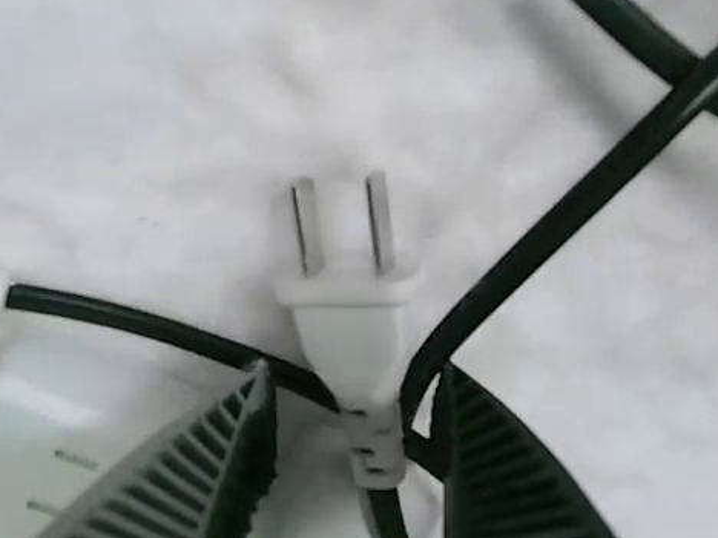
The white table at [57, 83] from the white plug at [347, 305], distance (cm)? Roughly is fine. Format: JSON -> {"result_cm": 6}
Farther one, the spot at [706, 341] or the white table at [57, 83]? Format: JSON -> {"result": "spot at [706, 341]"}
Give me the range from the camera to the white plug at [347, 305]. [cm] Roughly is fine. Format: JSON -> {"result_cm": 12}
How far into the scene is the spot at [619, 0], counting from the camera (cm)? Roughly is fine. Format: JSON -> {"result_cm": 11}
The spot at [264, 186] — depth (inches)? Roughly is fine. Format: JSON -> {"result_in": 5}
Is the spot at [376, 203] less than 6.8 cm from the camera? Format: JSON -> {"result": false}
